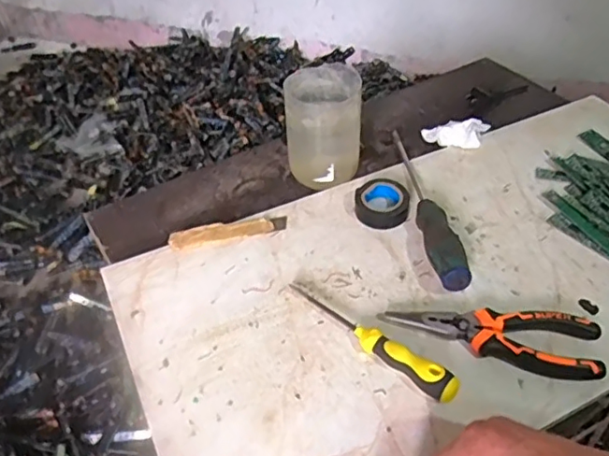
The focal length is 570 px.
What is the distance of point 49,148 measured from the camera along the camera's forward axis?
1294 millimetres

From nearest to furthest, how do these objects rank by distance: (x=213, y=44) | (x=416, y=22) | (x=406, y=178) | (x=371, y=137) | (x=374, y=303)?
1. (x=374, y=303)
2. (x=406, y=178)
3. (x=371, y=137)
4. (x=416, y=22)
5. (x=213, y=44)

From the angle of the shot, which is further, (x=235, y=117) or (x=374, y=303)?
(x=235, y=117)

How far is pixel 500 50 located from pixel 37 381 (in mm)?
1105

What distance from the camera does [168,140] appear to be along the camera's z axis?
1304mm

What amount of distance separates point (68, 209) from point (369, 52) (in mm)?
754

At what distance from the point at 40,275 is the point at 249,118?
0.536 m

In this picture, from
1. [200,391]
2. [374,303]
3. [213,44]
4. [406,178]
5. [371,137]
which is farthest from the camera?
[213,44]

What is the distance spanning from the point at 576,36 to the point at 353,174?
836 mm

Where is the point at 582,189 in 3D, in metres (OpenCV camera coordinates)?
(0.269, -0.038, 0.543)

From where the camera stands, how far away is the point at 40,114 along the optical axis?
1.383 m

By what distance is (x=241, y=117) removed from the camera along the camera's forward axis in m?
1.289

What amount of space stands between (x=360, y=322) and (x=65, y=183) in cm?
96.3

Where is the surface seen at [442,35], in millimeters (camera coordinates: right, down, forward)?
(305, -429, 1257)

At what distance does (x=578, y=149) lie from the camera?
58.8cm

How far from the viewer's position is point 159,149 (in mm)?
1287

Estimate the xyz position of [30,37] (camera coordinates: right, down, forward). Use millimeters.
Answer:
(-764, -531, 1619)

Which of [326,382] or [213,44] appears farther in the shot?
[213,44]

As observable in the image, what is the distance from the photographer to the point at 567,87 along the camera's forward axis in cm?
122.6

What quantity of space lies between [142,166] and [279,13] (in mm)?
493

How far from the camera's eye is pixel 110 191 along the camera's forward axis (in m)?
1.198

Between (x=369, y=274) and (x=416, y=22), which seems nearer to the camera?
(x=369, y=274)

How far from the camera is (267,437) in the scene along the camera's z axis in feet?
1.279
